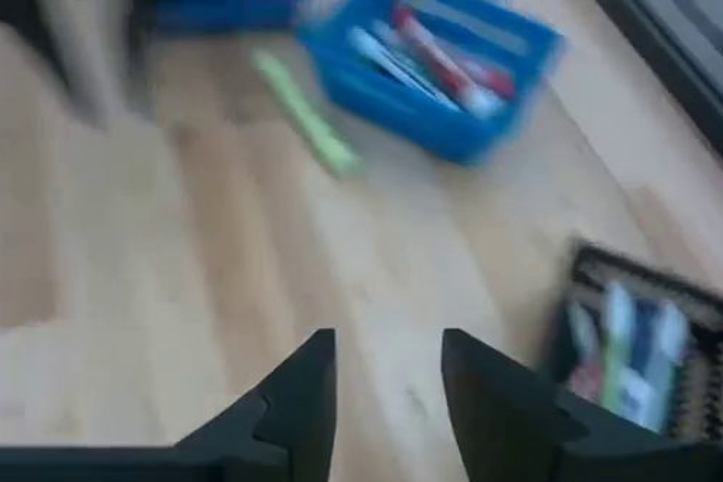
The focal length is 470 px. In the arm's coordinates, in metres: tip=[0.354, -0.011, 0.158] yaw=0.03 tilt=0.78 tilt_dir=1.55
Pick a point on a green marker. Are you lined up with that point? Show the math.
Green marker: at (337, 157)
Where the gripper would land if lowered vertically: (346, 419)
Error right in the picture ≈ -0.007 m
Error up in the picture ≈ 0.184 m
Picture right, in the arm's axes = (cos(yaw), sin(yaw)) = (cos(0.03), sin(0.03)) = (1.000, 0.030)
Picture up, in the arm's axes = (-sin(yaw), cos(yaw)) = (-0.030, 1.000)
Move = error right × picture right + error up × picture up = -0.007 × (1.000, 0.030) + 0.184 × (-0.030, 1.000) = (-0.013, 0.184) m
Target = tip + move = (0.354, -0.011) + (-0.013, 0.184) = (0.341, 0.173) m
Distance to move = √((-0.013)² + 0.184²) = 0.184 m
Lined up (within 0.02 m)? 0.184 ≥ 0.02, so no
